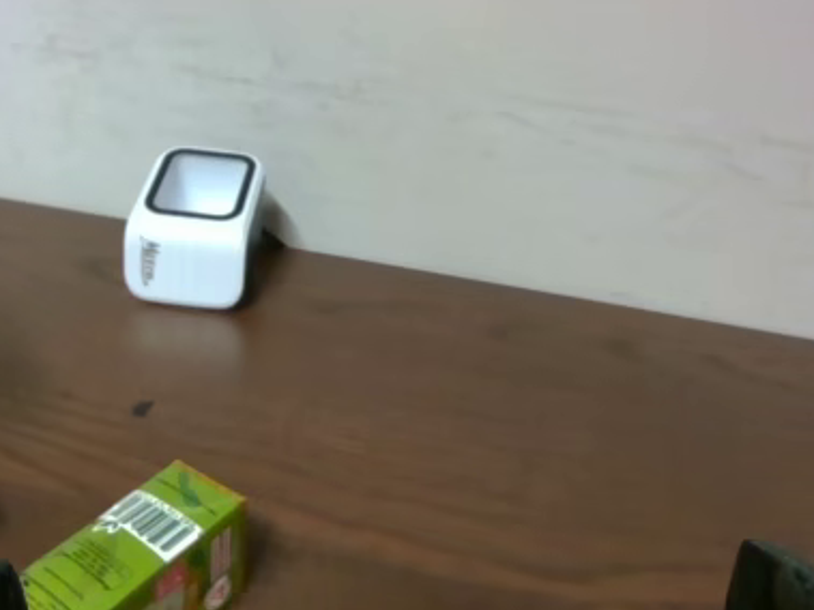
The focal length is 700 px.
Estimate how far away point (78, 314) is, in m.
0.483
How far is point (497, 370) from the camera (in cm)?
46.9
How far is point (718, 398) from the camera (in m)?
0.466
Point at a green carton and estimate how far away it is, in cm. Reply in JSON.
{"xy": [140, 583], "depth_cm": 22.3}
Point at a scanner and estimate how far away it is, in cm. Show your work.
Pixel: (194, 230)
Edges: (128, 219), (258, 234)
Apparent size = √((258 - 128)² + (234 - 219)²) = 131 px
True size ≈ 8.9 cm
Depth = focal length × true size / apparent size = 700 × 8.9 / 131 = 47.6 cm
